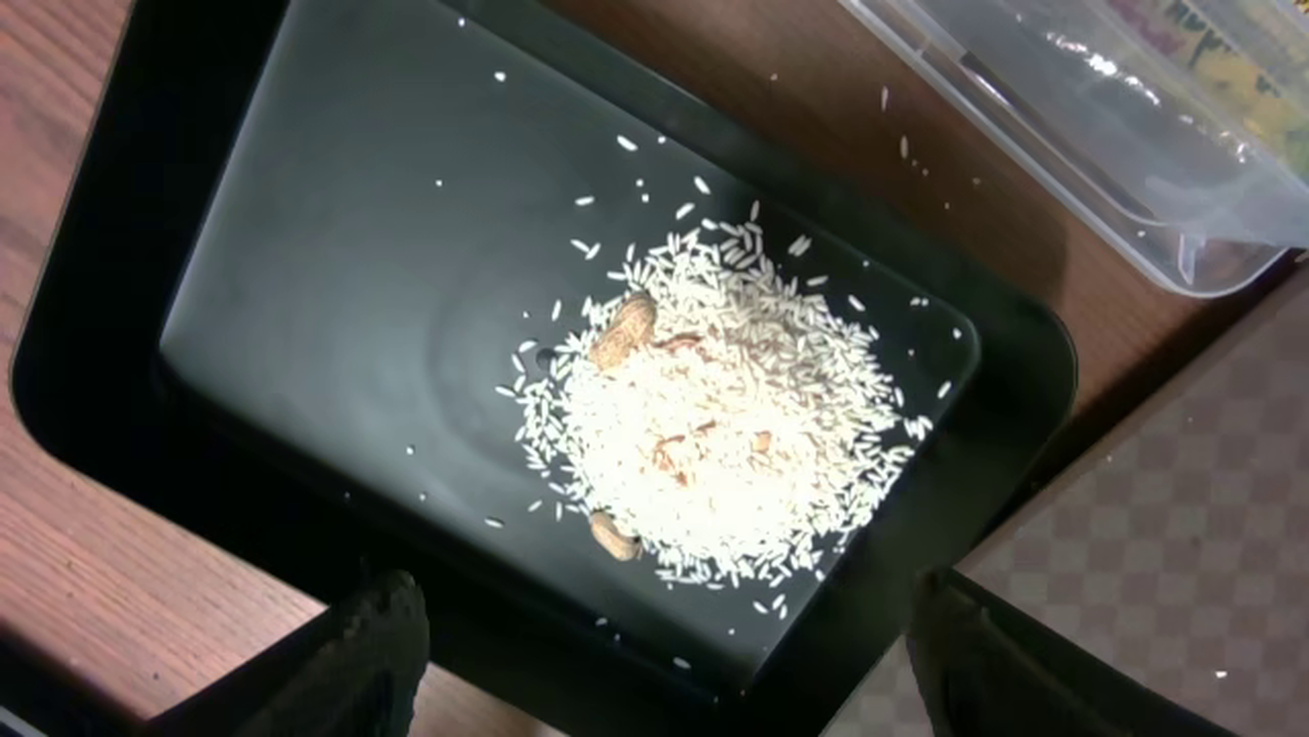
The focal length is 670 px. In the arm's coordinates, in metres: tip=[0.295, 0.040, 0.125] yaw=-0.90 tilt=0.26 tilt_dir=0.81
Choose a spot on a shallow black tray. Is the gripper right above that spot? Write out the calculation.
Shallow black tray: pixel (107, 410)
Going straight down, the gripper lands at: (671, 398)
Offset right in the picture ~ -0.189 m
Offset up in the picture ~ -0.006 m
Picture right, in the arm's axes = (cos(yaw), sin(yaw)) = (cos(-0.90), sin(-0.90)) = (0.622, -0.783)
Picture up, in the arm's axes = (-sin(yaw), cos(yaw)) = (0.783, 0.622)
Move = offset right * picture right + offset up * picture up = -0.189 * (0.622, -0.783) + (-0.006) * (0.783, 0.622) = (-0.122, 0.144) m
Target = tip + move = (0.295, 0.040) + (-0.122, 0.144) = (0.173, 0.184) m
Distance to move = sqrt((-0.122)**2 + 0.144**2) = 0.189 m
Lined up (within 0.02 m)? 0.189 >= 0.02, so no
